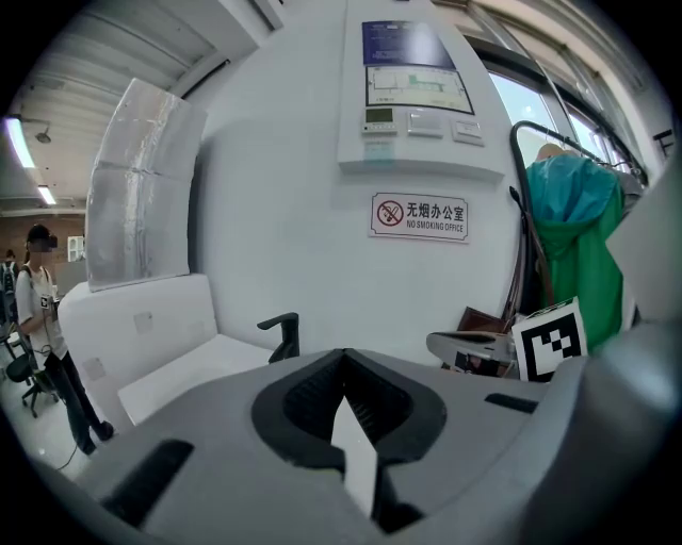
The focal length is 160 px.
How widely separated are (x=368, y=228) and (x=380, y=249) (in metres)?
0.06

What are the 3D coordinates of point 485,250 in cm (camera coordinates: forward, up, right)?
(32.6, 5.4, 36.5)

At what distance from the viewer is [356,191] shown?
0.39 metres

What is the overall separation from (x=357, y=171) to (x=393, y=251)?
230 millimetres

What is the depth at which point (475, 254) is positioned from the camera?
334 millimetres

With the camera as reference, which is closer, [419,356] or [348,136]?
[348,136]

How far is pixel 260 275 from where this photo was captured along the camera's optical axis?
47.5 centimetres

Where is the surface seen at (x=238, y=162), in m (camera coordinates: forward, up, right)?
(0.460, 0.402, -0.376)

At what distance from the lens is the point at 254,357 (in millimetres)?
426

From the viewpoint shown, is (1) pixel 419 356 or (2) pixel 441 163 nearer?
(2) pixel 441 163

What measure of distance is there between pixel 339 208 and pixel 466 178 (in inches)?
13.59

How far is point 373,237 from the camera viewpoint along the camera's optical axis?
392 mm

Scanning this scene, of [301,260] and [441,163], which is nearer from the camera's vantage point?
[441,163]

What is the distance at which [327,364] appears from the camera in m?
0.09

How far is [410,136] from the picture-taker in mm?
296

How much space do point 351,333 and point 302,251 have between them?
26.6cm

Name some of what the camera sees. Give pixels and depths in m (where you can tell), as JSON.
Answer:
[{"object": "white wall", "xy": [278, 161], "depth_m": 0.427}, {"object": "green garment", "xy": [570, 235]}, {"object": "bright window", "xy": [522, 105]}, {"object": "no-smoking sign", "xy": [421, 216], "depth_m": 0.359}]

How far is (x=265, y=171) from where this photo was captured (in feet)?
1.44
